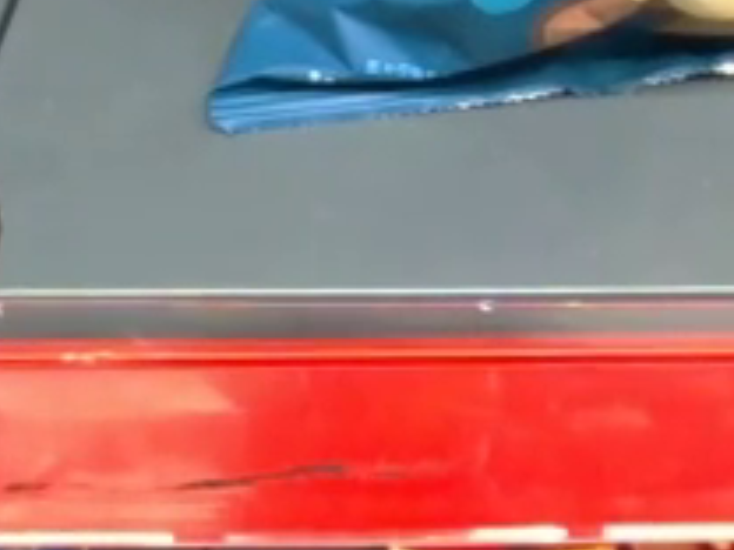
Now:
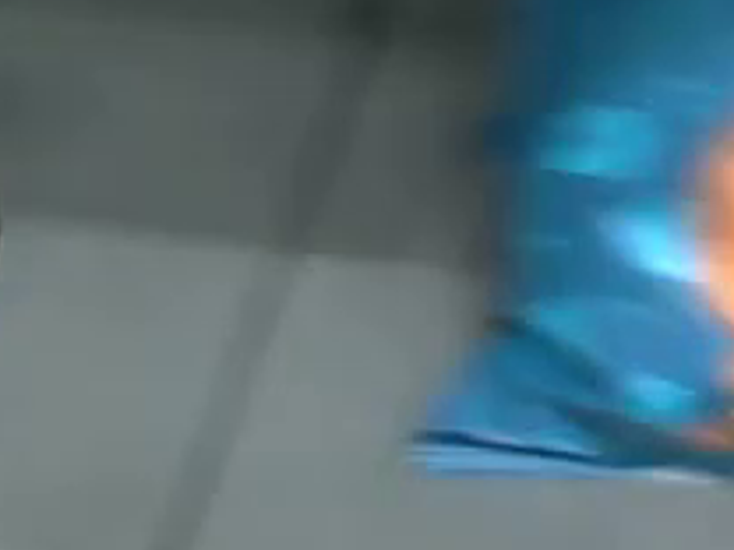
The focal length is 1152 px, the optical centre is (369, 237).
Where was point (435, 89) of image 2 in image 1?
out of view
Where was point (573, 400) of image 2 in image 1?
[402, 1]
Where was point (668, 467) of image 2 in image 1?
[522, 80]
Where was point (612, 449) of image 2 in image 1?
[453, 64]
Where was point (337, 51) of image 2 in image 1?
out of view
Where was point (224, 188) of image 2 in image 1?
out of view
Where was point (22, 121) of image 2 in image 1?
out of view
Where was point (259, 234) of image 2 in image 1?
out of view
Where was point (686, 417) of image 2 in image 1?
out of view
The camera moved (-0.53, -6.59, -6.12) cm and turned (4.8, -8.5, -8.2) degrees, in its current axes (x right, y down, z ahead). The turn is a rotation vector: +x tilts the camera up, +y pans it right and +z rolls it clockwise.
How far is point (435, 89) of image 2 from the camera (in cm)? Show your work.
Match in image 1: out of view, so can't triangulate
Depth by eye ≈ 45.4 cm
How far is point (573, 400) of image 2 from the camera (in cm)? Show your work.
Match in image 1: (402, 1)
Lens distortion: small
Corrected for the turn = (402, 1) rotated by (-4.8, 8.5, 8.2) degrees = (600, 116)
Shift in y = 116 − 400 = -284 px
Pixels from centre = 116 − 237 = -121 px
Depth = (focal length × move down − pixels from centre × move ahead) ÷ shift = (1152 × (-6.59) − (-121) × (-6.12)) ÷ (-284) = (-7591.68 − 740.52) ÷ (-284) = -8332.2 ÷ (-284) = 29.3 cm
